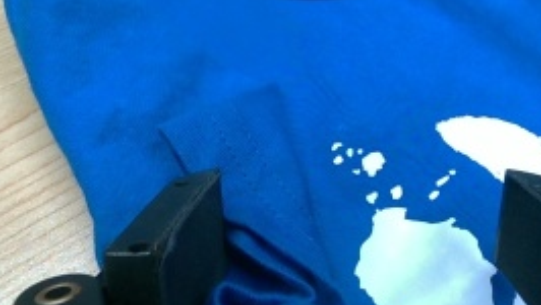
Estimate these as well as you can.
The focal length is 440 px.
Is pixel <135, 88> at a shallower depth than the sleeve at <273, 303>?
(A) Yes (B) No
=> (B) No
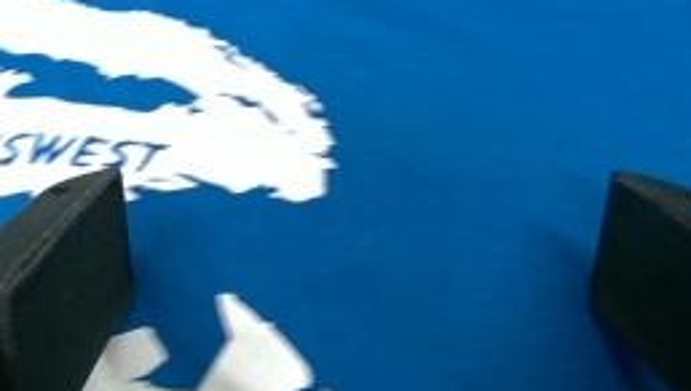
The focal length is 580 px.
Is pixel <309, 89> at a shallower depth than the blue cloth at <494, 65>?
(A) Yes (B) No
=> (A) Yes
